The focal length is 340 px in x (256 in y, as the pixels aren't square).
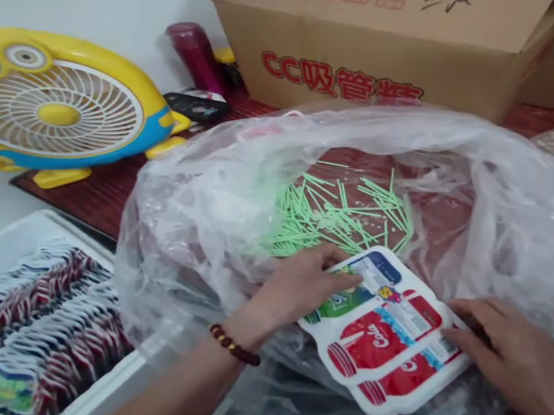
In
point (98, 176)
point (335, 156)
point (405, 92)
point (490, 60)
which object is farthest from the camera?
point (98, 176)

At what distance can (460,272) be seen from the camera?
38.5 centimetres

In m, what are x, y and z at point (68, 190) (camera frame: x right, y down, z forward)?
(-0.329, -0.045, 0.628)

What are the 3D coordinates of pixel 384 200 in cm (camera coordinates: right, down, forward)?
(15.7, -1.3, 47.7)

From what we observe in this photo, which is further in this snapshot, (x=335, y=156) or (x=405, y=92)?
(x=335, y=156)

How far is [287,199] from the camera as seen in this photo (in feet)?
1.670

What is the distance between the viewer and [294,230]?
0.472 m

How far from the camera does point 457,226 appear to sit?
1.382ft

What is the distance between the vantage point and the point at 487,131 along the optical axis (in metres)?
0.309

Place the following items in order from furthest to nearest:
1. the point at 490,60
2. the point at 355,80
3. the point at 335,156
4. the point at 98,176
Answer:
the point at 98,176 > the point at 335,156 > the point at 355,80 > the point at 490,60

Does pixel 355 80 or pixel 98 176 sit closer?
pixel 355 80

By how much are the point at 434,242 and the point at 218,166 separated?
302 mm

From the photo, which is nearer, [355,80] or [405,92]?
[405,92]

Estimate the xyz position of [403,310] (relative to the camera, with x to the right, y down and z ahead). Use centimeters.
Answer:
(13.3, 14.2, 36.0)

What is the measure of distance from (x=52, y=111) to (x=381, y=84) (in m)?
0.439

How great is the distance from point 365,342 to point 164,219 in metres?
0.282

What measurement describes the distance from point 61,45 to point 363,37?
363mm

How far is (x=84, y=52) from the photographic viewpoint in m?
0.439

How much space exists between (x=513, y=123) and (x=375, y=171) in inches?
12.89

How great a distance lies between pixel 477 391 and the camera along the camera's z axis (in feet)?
1.051

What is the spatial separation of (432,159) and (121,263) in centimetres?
43.2

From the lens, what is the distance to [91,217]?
22.34 inches

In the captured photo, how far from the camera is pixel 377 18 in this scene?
13.30 inches
